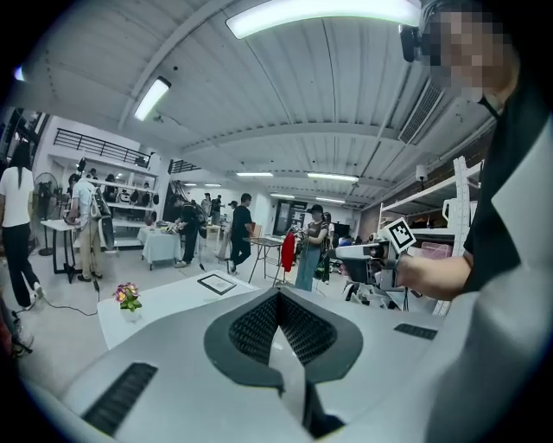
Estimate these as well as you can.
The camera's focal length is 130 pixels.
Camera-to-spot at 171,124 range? 1.97 meters
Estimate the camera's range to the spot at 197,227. 2.42 meters
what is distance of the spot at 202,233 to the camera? 2.53 meters
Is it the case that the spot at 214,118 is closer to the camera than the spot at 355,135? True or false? false
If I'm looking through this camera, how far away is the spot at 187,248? 2.35 meters
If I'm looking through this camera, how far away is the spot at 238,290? 0.73 meters
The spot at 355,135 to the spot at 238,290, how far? 2.39 meters
